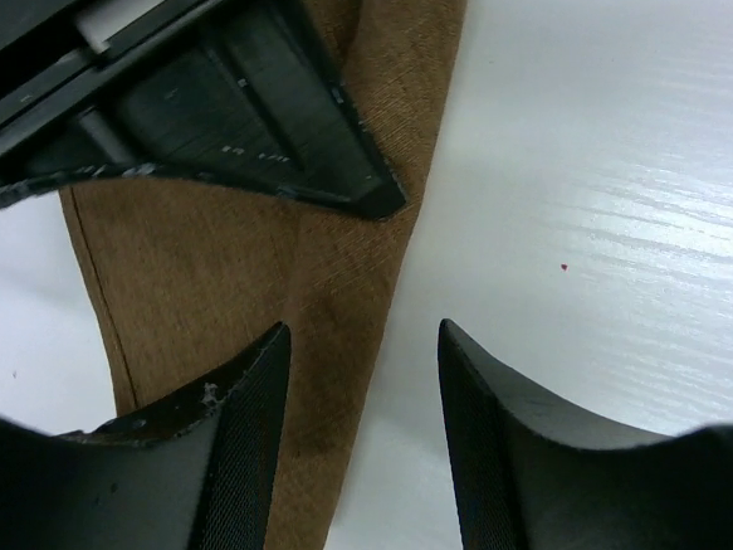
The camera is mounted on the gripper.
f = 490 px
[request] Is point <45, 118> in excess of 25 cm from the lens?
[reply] no
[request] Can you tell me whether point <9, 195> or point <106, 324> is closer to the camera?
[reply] point <9, 195>
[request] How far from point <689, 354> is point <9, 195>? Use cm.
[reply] 19.5 cm
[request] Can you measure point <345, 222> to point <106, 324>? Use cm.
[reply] 14.5 cm
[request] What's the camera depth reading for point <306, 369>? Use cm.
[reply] 18.2 cm
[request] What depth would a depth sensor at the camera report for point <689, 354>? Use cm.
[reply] 15.1 cm
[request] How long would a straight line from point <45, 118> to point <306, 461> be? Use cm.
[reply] 13.6 cm
